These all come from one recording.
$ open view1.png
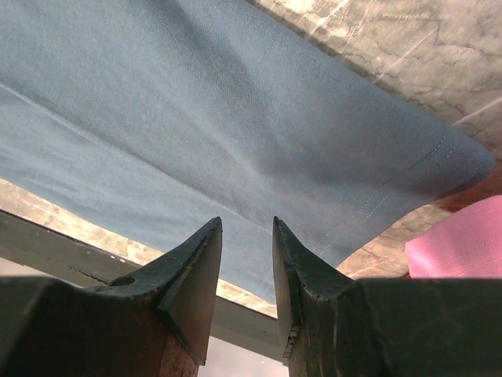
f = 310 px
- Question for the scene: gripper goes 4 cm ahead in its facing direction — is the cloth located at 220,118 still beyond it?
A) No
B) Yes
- B
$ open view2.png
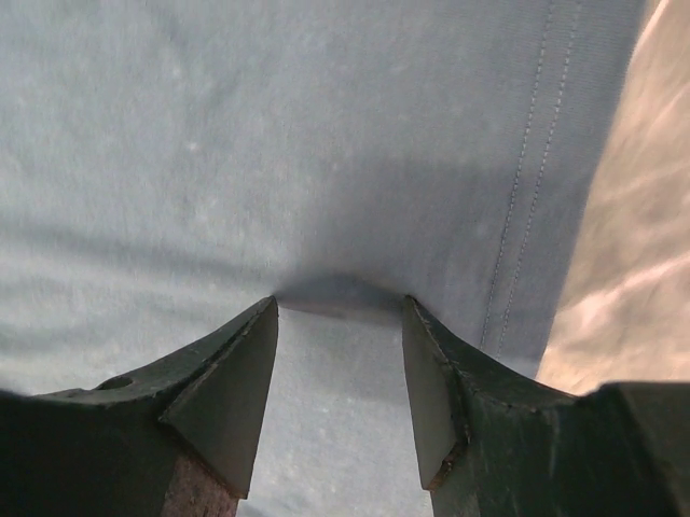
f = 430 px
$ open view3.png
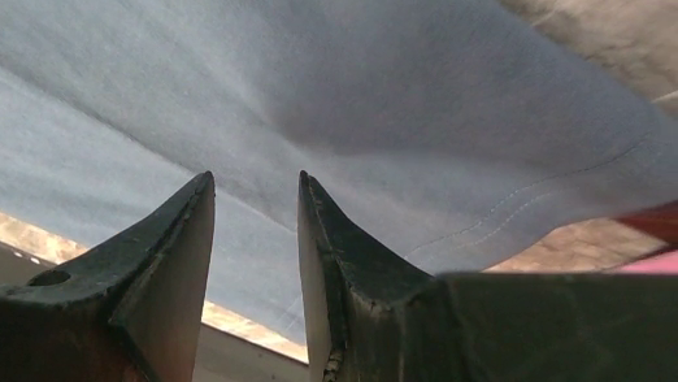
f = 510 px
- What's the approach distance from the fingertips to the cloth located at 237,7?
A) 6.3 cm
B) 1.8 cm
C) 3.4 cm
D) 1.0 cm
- C
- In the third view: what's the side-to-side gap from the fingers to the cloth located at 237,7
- Left 0.5 cm.
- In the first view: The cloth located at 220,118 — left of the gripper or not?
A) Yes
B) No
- A
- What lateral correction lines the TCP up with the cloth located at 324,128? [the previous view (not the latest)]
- Left 0.4 cm.
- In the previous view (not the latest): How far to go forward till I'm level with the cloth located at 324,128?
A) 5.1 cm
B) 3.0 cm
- B
